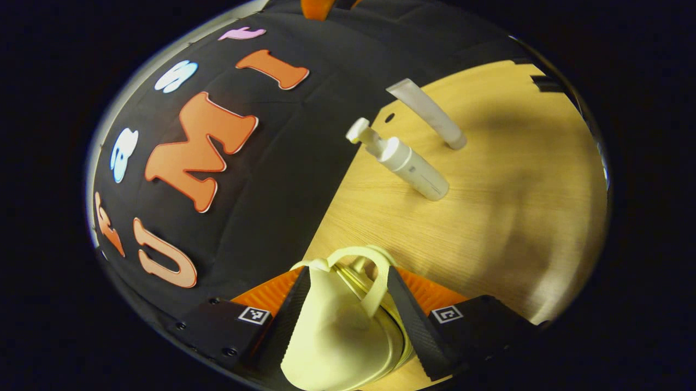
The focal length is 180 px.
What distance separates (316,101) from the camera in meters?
0.632

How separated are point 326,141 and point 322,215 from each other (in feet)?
1.135

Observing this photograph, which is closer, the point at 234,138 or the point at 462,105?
the point at 462,105

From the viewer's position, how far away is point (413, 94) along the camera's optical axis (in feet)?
0.755

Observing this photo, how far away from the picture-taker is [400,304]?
9.2 centimetres

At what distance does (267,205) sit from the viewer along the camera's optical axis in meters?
0.589

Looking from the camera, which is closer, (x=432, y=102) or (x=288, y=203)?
(x=432, y=102)

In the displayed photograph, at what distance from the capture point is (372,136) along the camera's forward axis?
21.2cm

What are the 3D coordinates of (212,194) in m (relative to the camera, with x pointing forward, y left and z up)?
(0.469, 0.466, 0.005)

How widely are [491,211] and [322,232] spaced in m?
0.569

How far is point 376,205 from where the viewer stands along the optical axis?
1.473ft

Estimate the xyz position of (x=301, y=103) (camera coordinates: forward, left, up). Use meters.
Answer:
(0.602, 0.186, 0.425)

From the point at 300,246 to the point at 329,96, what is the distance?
74.0 cm

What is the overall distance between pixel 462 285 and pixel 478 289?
0.092 ft

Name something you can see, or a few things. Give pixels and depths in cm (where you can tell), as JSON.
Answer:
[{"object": "pale yellow suitcase", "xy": [336, 332]}, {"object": "wooden table", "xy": [517, 217]}, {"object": "pump bottle", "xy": [407, 165], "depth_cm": 23.9}]

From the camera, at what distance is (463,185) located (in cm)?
25.8

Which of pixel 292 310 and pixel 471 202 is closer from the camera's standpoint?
pixel 292 310

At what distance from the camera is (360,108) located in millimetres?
747
